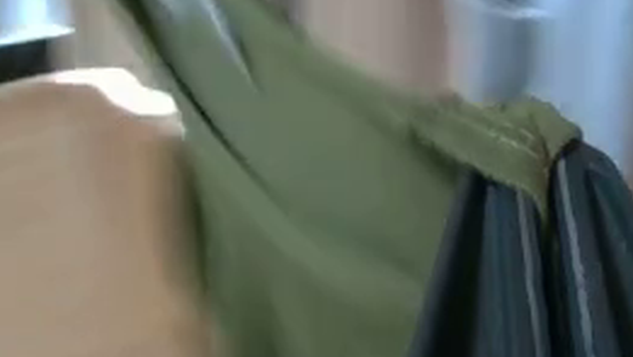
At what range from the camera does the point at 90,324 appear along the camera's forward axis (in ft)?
4.281

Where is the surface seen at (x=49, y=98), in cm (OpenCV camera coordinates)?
(-58.1, -17.9, 191.6)

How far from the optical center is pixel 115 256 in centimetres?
144.5

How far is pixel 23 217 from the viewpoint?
5.069 feet

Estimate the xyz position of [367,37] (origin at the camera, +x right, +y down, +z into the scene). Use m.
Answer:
(0.063, -0.166, 0.936)

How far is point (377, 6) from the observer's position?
34.78 inches

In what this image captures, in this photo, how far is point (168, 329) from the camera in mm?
1290

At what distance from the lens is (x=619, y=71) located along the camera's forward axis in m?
0.443

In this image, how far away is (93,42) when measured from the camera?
1829mm

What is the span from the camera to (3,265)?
4.712 feet

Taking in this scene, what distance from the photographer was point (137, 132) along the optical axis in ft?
5.793

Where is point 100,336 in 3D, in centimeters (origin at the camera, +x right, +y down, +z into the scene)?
(-31.9, 24.1, 128.3)
